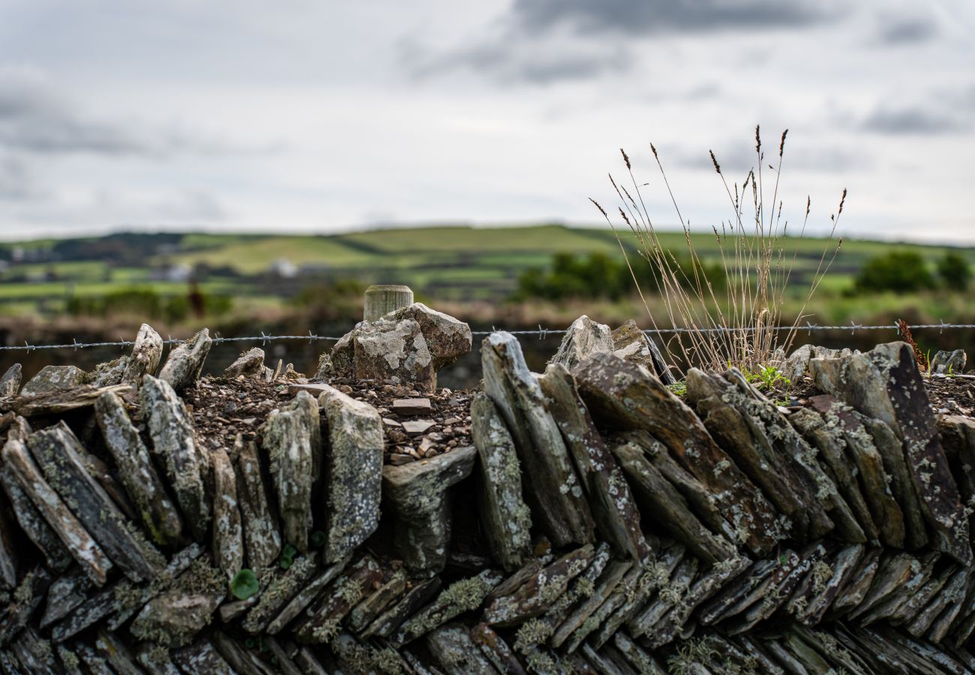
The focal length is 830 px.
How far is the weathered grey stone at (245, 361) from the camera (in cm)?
565.2
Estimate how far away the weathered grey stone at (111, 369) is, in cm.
508.4
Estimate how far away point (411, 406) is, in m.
4.785
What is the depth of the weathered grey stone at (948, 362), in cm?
659.0
